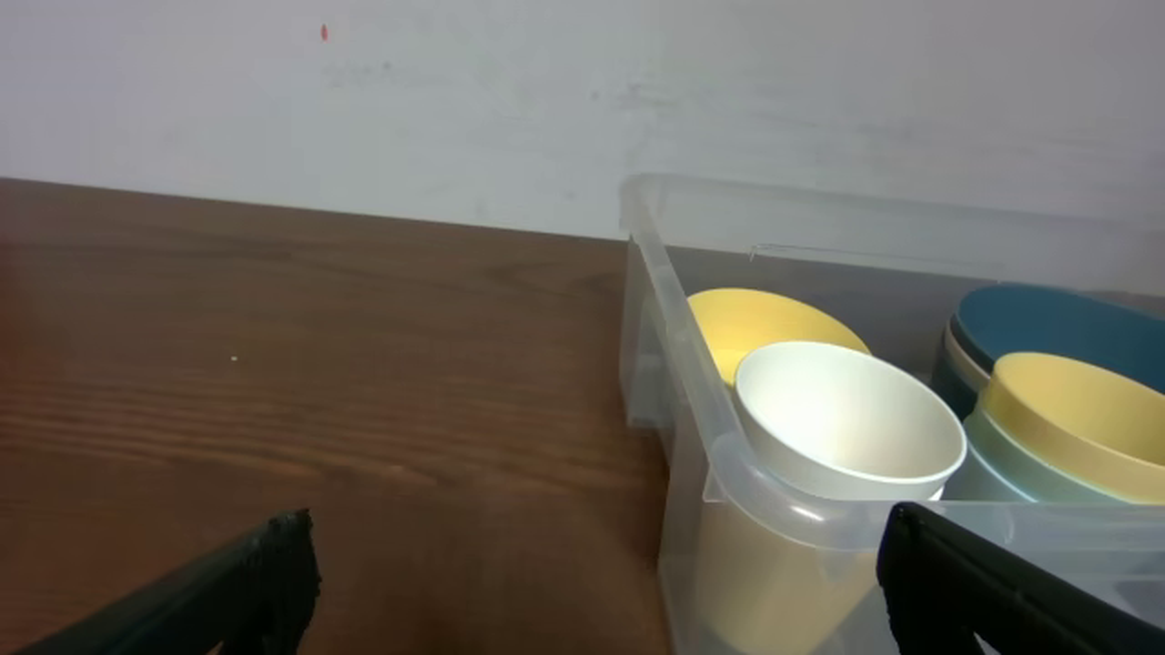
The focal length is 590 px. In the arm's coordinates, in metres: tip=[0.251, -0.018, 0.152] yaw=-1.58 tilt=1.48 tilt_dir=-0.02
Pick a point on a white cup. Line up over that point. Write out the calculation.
White cup: pixel (847, 428)
Where the gripper would land: below the image
Offset right in the image ≈ 0.114 m
Offset up in the image ≈ 0.115 m
Image right, in the arm's axes = (cos(yaw), sin(yaw)) = (cos(-1.58), sin(-1.58)) = (-0.009, -1.000)
Image up, in the arm's axes = (-sin(yaw), cos(yaw)) = (1.000, -0.009)
Move = offset right × image right + offset up × image up = 0.114 × (-0.009, -1.000) + 0.115 × (1.000, -0.009) = (0.114, -0.115) m
Target = tip + move = (0.251, -0.018) + (0.114, -0.115) = (0.365, -0.133) m
Distance to move = √(0.114² + (-0.115)²) = 0.162 m
Lined up before the move (within 0.02 m)? 0.162 ≥ 0.02, so no
